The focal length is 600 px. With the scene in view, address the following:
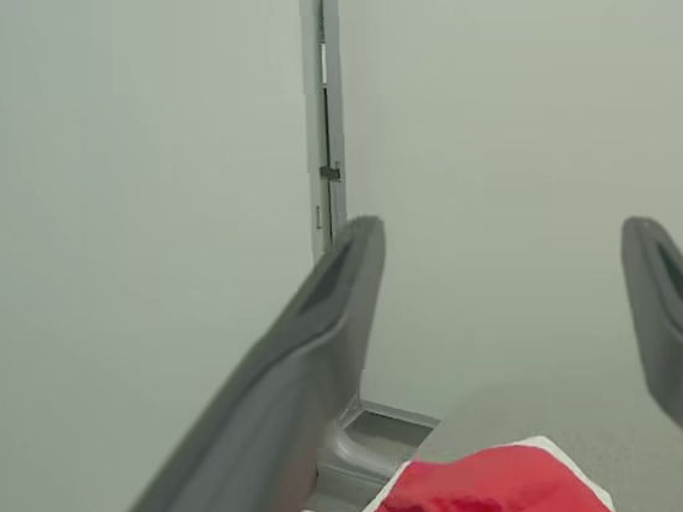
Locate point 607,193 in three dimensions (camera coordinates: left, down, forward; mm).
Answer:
(-357, -83, 758)

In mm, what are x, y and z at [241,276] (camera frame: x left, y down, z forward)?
(122, 25, 805)

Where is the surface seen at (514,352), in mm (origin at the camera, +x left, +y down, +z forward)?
(-266, 152, 915)

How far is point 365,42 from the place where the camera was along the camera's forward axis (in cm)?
89.2

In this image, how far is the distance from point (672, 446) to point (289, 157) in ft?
1.956

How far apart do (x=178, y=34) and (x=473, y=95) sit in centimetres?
38.9

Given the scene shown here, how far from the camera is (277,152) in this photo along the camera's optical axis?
2.714 feet

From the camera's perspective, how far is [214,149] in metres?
0.744

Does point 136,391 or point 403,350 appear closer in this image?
point 136,391

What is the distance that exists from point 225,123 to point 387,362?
505 millimetres

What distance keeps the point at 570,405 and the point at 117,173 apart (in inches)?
19.04

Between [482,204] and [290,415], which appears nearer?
[290,415]

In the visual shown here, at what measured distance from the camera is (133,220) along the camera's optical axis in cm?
66.2

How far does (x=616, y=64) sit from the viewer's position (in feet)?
2.297

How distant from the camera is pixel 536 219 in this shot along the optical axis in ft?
2.716

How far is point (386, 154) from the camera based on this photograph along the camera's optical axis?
933mm

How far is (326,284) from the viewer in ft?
0.309

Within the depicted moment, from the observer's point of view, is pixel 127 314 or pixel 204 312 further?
pixel 204 312

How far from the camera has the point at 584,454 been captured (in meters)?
0.452

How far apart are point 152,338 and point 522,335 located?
0.511 meters

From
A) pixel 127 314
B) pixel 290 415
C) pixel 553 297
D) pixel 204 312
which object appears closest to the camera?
pixel 290 415

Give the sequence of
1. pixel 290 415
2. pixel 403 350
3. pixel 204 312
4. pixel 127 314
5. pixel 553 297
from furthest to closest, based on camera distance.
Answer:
pixel 403 350
pixel 553 297
pixel 204 312
pixel 127 314
pixel 290 415

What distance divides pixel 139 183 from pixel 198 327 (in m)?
0.189
